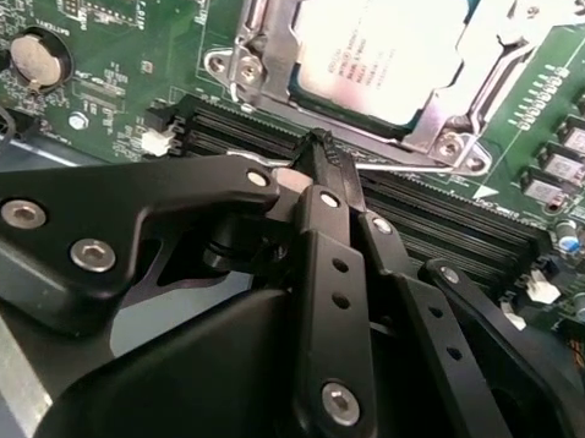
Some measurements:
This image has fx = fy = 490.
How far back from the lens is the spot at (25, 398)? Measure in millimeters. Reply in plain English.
The spot at (25, 398) is at a depth of 66mm.

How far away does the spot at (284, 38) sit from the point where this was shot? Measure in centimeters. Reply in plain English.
The camera sees the spot at (284, 38) at a depth of 14.7cm.

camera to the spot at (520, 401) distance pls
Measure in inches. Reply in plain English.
In this image, the depth of the spot at (520, 401) is roughly 3.8in.

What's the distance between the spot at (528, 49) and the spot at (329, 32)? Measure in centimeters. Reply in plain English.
The distance of the spot at (528, 49) from the spot at (329, 32) is about 5.6cm.

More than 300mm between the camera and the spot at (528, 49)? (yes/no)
no

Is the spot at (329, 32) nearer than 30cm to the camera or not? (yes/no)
yes

